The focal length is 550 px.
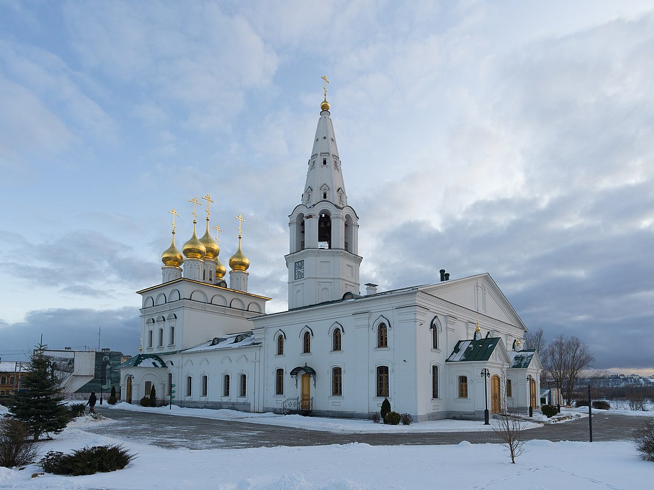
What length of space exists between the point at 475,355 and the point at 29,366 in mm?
20336

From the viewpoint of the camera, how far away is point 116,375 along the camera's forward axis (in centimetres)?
7348

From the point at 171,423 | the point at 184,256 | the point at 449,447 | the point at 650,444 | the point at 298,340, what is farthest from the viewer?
the point at 184,256

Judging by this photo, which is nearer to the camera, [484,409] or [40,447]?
[40,447]

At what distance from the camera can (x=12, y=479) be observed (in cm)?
1169

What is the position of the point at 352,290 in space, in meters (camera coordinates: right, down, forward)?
(1.63, 2.93, 34.95)

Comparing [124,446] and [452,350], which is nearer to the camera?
[124,446]

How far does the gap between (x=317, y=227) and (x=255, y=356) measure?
9.44m

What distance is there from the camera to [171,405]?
4219cm

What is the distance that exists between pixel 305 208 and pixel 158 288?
65.3 feet

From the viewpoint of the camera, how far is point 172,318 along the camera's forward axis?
4579cm

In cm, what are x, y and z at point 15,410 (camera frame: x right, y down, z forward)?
(-1038, 554, 1833)

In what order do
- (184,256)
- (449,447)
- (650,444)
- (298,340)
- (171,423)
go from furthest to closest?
(184,256), (298,340), (171,423), (449,447), (650,444)

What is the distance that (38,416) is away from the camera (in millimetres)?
18523

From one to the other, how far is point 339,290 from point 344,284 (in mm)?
627

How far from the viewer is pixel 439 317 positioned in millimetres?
29252

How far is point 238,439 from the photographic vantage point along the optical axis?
19518 mm

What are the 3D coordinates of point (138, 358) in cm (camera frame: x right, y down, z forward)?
(-1536, 924, 4463)

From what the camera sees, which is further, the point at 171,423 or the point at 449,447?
the point at 171,423

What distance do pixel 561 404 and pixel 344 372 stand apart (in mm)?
31162

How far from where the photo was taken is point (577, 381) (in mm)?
62644

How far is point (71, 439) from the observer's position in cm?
1903

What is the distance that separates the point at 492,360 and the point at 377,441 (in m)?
11.5
